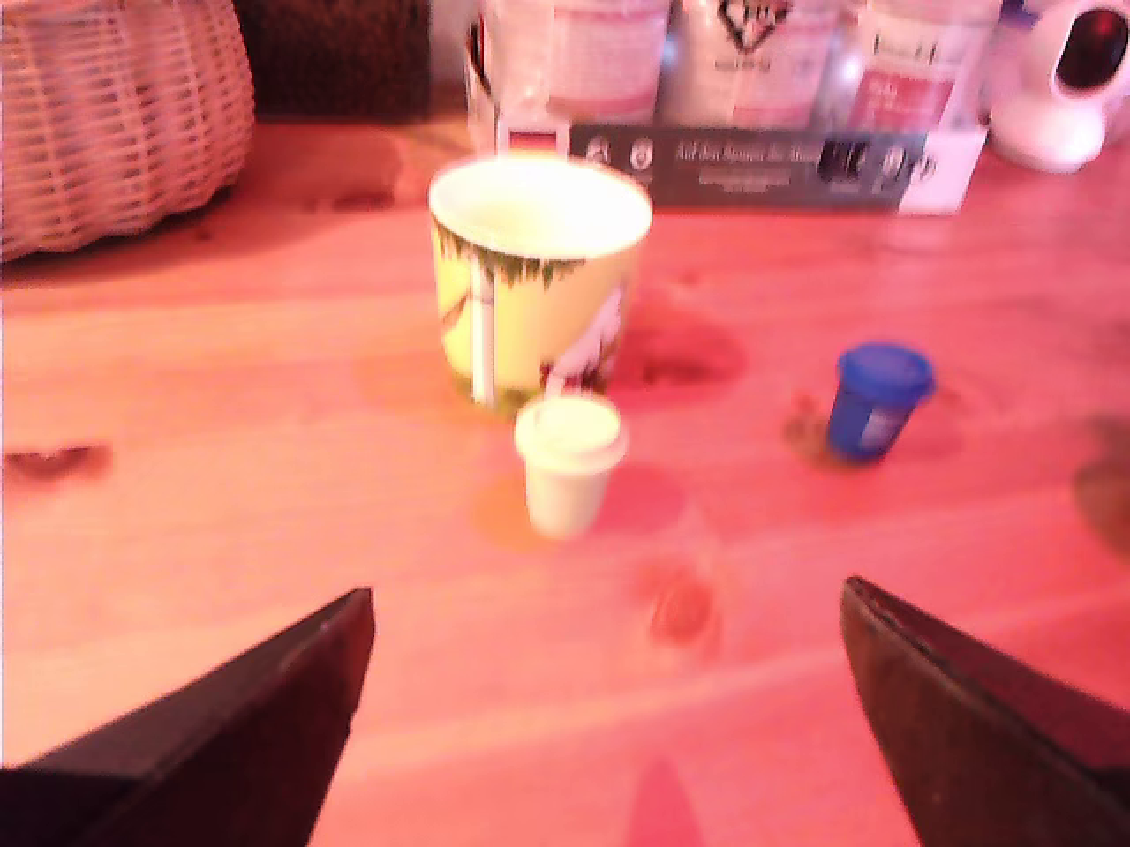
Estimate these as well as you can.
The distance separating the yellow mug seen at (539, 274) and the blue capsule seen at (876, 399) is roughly 5 inches.
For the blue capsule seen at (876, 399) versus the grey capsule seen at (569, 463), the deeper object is the blue capsule.
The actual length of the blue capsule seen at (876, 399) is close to 2 inches.
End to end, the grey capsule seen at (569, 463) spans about 2 inches.
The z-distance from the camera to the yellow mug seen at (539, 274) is 11 inches.
